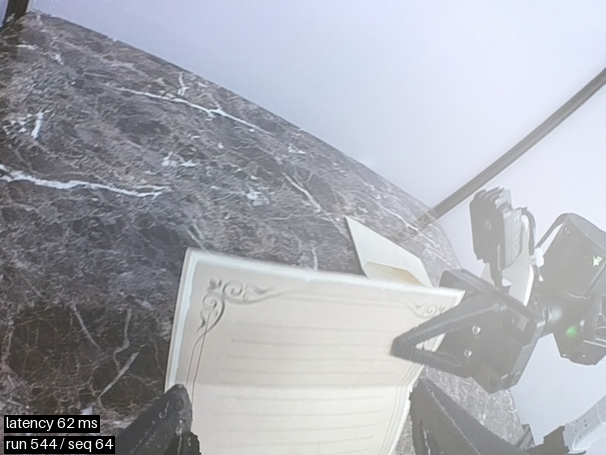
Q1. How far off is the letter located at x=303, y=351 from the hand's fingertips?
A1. 89 millimetres

